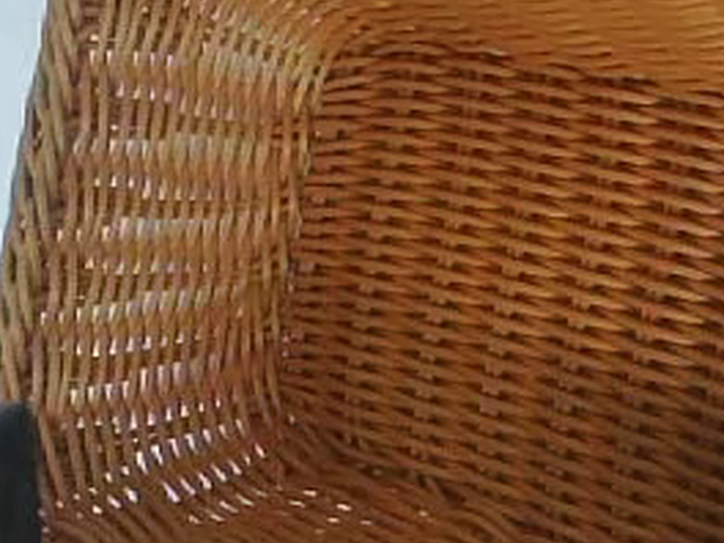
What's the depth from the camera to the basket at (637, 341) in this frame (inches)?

13

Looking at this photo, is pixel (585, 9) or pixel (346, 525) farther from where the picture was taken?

pixel (346, 525)

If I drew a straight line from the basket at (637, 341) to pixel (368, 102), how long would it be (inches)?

4

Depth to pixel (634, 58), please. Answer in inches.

13

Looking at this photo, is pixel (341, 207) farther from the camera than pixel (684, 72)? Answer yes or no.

yes

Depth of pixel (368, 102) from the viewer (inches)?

16

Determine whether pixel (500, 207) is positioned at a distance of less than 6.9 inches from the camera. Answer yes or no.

no

